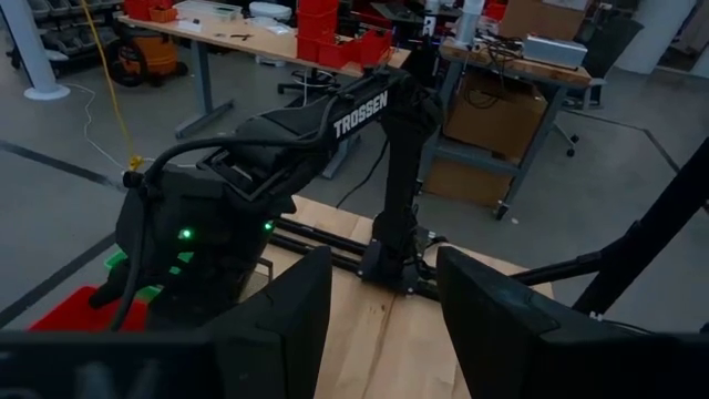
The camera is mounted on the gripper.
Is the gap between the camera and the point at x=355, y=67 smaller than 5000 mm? Yep.
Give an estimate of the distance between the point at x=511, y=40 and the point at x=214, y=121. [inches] Approximately 91.9 in.
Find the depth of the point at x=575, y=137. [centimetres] It's 380.3 cm away.
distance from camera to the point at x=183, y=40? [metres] Somewhere near 3.806 m.
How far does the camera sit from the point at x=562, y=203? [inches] Somewhere near 110.0 in.
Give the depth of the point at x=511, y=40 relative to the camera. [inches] The camera is 86.1 in from the point at x=511, y=40.
